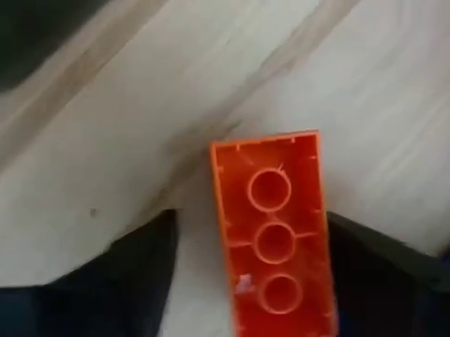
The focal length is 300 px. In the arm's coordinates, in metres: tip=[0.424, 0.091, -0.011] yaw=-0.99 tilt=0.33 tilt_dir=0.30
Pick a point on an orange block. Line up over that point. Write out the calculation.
Orange block: pixel (272, 232)
Where the gripper would land: (245, 221)
Error right in the image ~ 0.001 m
Error up in the image ~ 0.003 m
Image right, in the arm's axes = (cos(yaw), sin(yaw)) = (cos(-0.99), sin(-0.99)) = (0.549, -0.836)
Image up, in the arm's axes = (-sin(yaw), cos(yaw)) = (0.836, 0.549)
Move = error right * image right + error up * image up = 0.001 * (0.549, -0.836) + 0.003 * (0.836, 0.549) = (0.003, 0.001) m
Target = tip + move = (0.424, 0.091) + (0.003, 0.001) = (0.427, 0.092) m
Length of the move = sqrt(0.003**2 + 0.001**2) = 0.003 m
Lined up before moving (within 0.02 m)? 0.003 < 0.02, so yes
